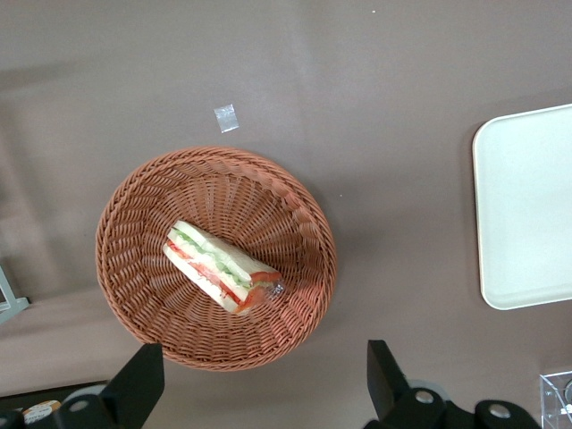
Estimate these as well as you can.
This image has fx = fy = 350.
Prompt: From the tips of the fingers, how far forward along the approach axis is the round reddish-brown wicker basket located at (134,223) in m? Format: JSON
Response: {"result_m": 0.27}

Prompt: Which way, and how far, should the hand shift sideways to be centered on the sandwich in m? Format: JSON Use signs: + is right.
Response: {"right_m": -0.06}

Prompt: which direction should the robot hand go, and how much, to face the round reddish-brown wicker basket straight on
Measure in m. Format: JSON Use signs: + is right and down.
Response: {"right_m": -0.18, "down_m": 0.00}

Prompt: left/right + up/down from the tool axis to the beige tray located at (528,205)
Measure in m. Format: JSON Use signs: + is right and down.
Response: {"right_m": 0.33, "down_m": -0.02}

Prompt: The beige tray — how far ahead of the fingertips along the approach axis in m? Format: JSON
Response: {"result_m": 0.30}

